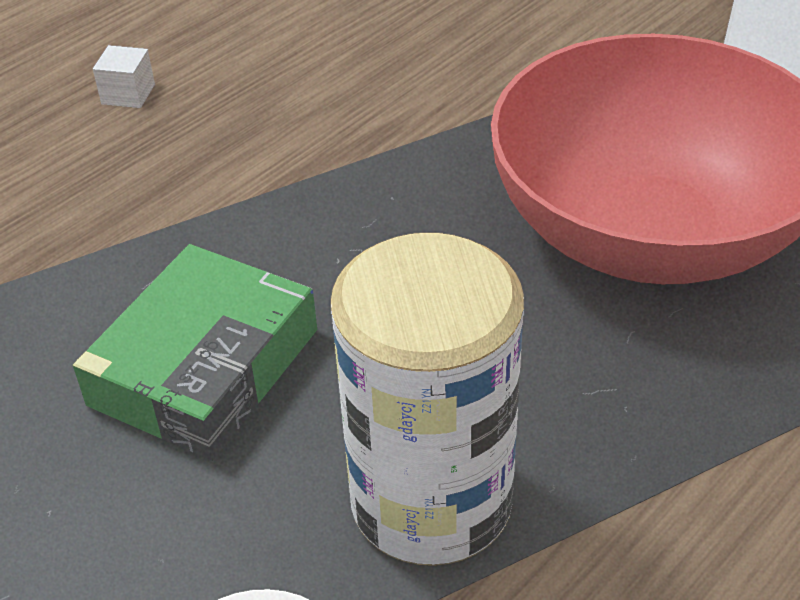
How far back from the lens is the spot at x=334, y=445?
about 52.2 centimetres

What depth would a depth sensor at the camera report for the bowl @ x=654, y=155?
about 64.5 centimetres

how far away is the bowl @ x=654, y=155 from the box @ x=197, y=350
about 27.1 centimetres

camera to the block @ x=124, y=76 distance pls
about 68.9 centimetres

What distance is the box @ x=197, y=350 from the camera at?
about 52.5 centimetres

Is the can @ x=429, y=393 more than 20 centimetres from where the picture was taken? True or false?
true

What's the 3D distance the block @ x=124, y=76 to the can @ x=429, y=393?
about 36.8 centimetres

Can you tell how far the spot at x=451, y=294 is from the camera?
about 41.1 centimetres

